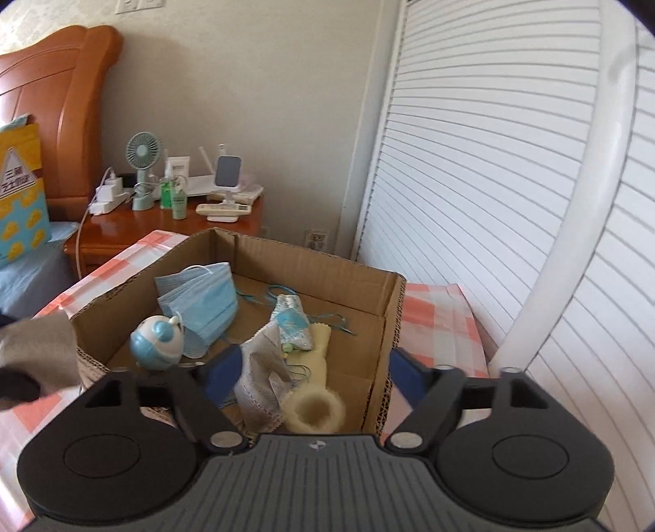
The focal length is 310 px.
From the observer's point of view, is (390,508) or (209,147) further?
(209,147)

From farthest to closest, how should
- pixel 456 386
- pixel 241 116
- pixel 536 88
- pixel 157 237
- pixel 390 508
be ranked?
pixel 241 116, pixel 157 237, pixel 536 88, pixel 456 386, pixel 390 508

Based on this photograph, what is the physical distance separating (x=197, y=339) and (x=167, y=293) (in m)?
0.062

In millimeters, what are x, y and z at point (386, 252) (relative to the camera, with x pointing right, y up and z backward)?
(173, 71, -791)

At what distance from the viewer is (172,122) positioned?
2.499ft

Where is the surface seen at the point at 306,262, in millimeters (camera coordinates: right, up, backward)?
(-17, 21, -359)

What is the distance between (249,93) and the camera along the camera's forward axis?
2.495ft

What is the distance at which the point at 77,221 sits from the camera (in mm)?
644

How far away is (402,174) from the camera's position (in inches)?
27.58

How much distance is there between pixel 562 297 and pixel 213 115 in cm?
92.9

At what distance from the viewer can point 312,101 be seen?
0.799 m

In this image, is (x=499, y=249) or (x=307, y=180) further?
(x=307, y=180)

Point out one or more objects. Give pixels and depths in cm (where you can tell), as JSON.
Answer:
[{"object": "blue-and-white round toy", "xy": [158, 342], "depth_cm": 21.4}, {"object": "cream fuzzy ring", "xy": [313, 413]}]

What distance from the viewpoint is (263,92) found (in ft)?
2.511

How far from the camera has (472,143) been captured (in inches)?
16.83

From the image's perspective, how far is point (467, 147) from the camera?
0.439 meters

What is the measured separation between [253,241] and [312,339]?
0.150 metres

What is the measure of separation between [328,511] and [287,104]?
0.944 m
